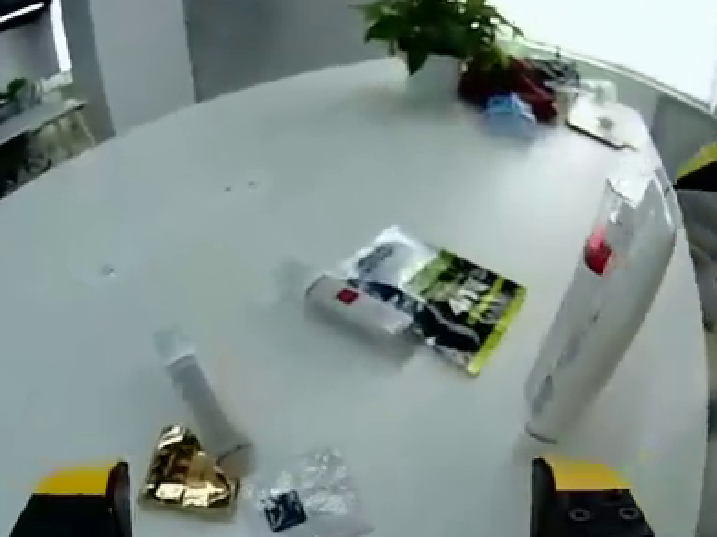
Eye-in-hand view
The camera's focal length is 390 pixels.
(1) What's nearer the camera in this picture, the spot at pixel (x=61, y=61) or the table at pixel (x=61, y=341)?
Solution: the table at pixel (x=61, y=341)
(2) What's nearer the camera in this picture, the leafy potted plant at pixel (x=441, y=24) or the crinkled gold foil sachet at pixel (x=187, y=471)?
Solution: the crinkled gold foil sachet
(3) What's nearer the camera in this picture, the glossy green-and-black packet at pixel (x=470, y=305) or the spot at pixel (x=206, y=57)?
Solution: the glossy green-and-black packet at pixel (x=470, y=305)
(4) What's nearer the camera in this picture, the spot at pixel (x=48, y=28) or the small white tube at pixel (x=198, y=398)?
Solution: the small white tube at pixel (x=198, y=398)
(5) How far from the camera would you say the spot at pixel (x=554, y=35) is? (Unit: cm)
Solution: 166.0 centimeters
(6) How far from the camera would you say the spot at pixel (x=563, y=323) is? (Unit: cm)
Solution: 21.0 centimeters
